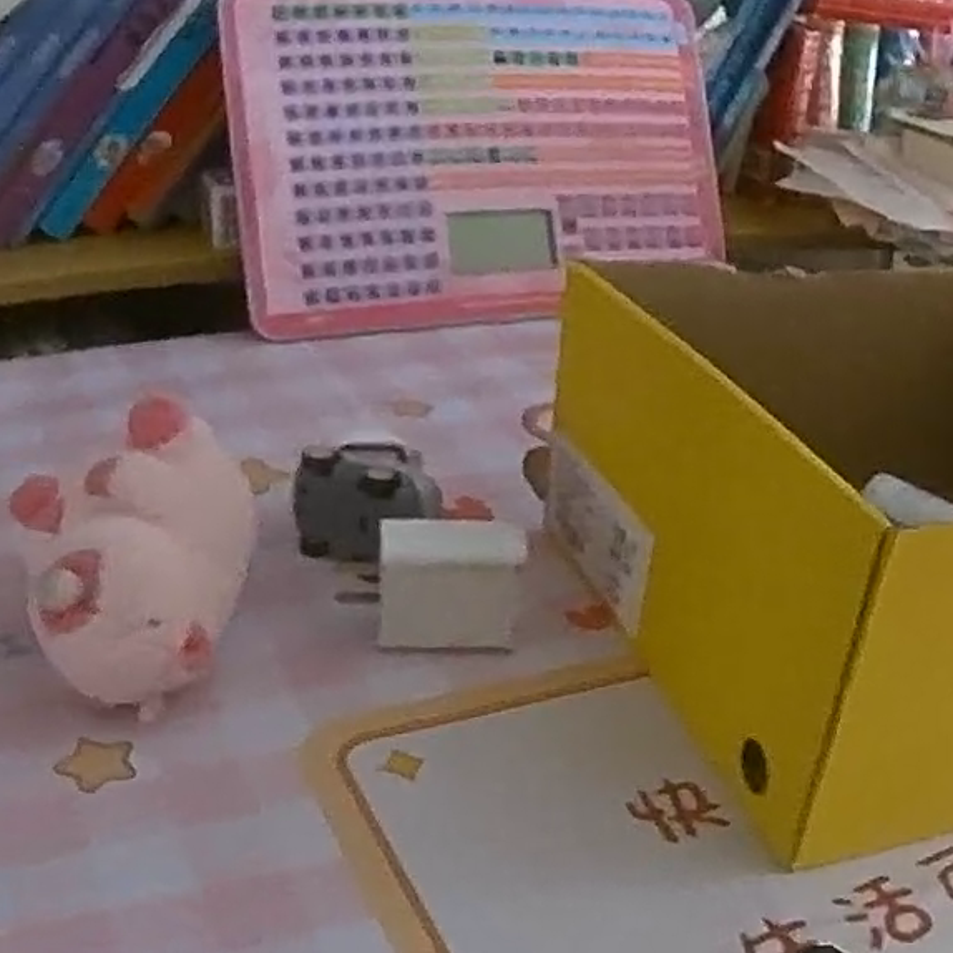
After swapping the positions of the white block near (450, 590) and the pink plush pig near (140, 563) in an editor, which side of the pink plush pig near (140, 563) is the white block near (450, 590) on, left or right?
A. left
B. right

A

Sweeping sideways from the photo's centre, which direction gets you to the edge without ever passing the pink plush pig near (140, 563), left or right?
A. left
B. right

B

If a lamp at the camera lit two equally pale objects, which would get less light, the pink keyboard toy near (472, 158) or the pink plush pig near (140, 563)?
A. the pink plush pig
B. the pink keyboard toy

B

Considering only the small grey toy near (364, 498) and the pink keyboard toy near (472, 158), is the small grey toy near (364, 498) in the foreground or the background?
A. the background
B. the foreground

B

